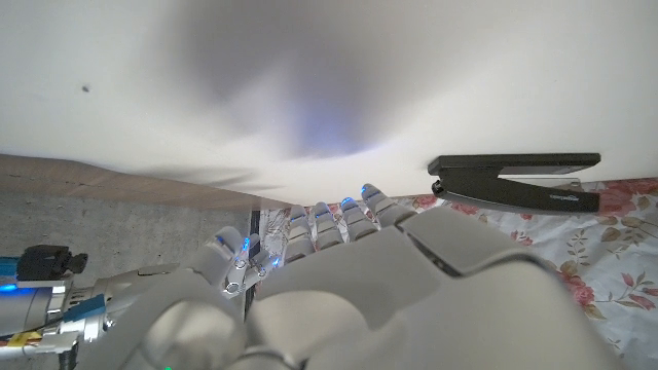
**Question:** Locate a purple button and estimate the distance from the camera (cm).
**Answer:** can't see any purple button

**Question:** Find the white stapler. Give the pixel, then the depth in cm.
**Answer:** not found

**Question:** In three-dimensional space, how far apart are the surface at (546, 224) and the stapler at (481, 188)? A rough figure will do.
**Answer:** approximately 34 centimetres

